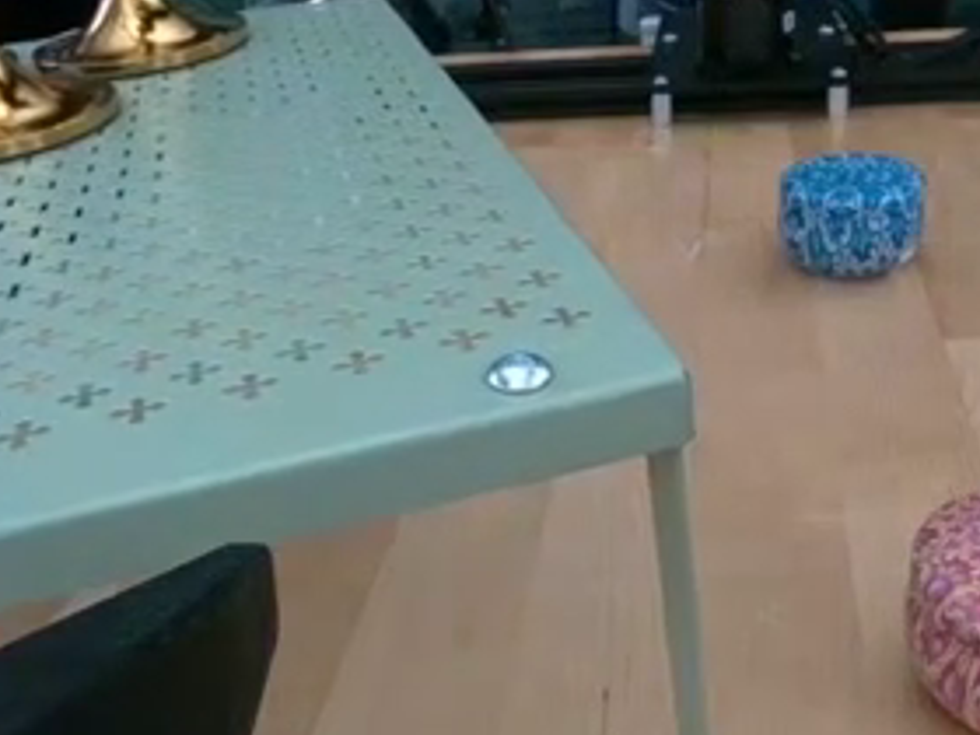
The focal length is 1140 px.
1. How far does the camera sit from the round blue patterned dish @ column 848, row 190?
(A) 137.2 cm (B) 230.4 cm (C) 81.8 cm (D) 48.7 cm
D
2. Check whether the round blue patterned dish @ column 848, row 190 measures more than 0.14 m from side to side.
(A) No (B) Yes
A
